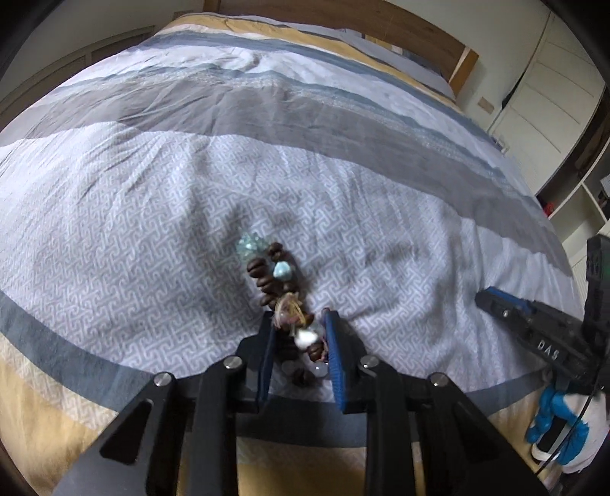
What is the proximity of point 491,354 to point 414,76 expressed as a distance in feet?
4.533

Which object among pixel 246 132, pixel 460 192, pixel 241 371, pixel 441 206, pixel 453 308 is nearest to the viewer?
pixel 241 371

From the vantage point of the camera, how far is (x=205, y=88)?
0.228 metres

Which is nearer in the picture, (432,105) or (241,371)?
(241,371)

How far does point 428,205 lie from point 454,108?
1130mm

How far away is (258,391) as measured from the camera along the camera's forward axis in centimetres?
6.7

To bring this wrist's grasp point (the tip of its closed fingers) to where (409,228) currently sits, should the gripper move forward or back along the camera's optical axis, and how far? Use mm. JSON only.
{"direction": "forward", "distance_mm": 38}

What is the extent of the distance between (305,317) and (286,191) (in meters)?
0.084

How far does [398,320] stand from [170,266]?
0.126 meters

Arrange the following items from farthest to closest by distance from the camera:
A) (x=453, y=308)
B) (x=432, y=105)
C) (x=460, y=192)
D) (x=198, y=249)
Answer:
(x=432, y=105) > (x=460, y=192) > (x=453, y=308) > (x=198, y=249)

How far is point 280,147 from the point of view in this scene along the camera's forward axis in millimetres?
177

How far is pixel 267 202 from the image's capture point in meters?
0.140

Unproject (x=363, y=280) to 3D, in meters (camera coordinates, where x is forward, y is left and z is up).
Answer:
(0.131, -0.035, -0.013)

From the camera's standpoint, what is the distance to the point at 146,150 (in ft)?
0.458

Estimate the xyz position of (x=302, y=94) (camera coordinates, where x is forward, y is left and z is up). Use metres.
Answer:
(0.272, 0.000, 0.229)

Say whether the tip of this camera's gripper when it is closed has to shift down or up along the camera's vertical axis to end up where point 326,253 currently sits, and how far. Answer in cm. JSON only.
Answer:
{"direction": "up", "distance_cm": 3.7}

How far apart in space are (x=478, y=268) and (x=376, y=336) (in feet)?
0.509

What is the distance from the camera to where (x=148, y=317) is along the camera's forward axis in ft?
0.285

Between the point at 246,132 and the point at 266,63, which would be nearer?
the point at 246,132

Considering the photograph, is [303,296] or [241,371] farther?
[303,296]

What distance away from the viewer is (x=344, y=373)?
0.073m

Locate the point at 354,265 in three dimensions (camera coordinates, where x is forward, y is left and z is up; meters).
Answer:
(0.135, -0.031, -0.005)

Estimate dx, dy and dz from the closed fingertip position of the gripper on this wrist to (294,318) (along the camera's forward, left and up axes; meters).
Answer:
(-0.025, 0.003, 0.007)

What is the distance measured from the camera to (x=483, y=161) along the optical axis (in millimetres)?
390

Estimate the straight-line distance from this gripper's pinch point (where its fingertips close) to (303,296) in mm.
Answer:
22

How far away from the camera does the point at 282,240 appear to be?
0.129 metres

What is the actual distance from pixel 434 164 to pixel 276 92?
23.1 cm
